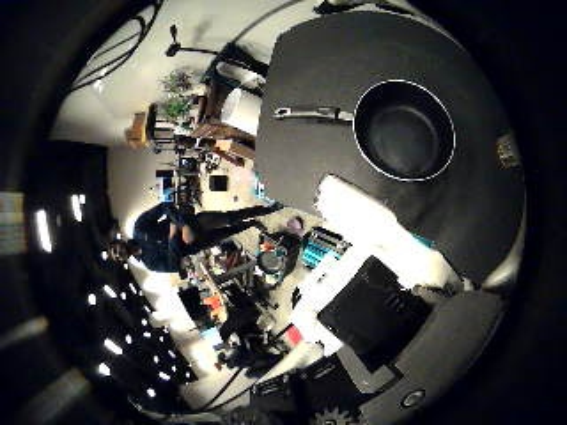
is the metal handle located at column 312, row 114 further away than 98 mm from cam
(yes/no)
yes
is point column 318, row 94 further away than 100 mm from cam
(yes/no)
yes
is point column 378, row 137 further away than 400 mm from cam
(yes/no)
no
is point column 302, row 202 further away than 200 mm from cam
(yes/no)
yes
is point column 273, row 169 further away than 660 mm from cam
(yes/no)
no
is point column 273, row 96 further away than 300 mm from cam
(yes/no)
yes
